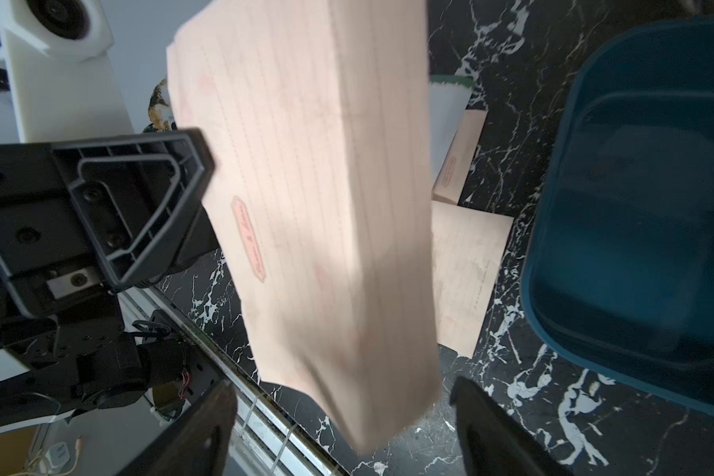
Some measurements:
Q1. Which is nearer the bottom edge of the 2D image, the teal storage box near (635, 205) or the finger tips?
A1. the finger tips

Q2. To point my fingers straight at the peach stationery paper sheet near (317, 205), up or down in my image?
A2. up

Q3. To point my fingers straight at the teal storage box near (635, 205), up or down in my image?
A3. up

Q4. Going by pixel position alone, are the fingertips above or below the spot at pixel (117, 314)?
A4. below

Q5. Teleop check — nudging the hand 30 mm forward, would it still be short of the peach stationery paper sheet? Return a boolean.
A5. false

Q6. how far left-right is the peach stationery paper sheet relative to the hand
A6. 9 mm left

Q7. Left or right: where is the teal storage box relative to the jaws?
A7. right

